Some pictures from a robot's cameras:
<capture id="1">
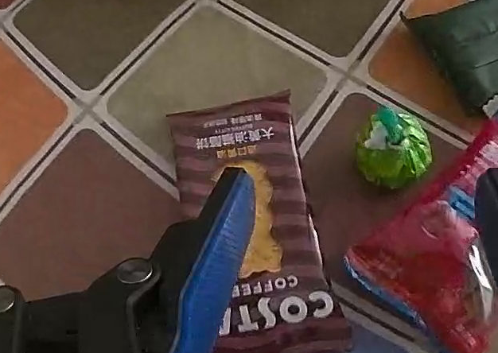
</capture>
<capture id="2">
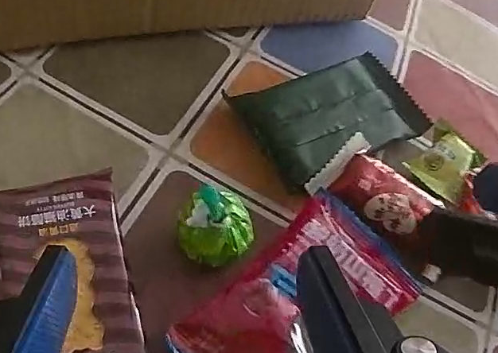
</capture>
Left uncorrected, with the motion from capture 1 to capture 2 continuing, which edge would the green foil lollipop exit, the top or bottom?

bottom

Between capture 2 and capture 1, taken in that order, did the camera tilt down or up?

down

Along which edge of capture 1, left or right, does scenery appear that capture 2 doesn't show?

left

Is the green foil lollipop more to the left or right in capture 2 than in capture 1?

left

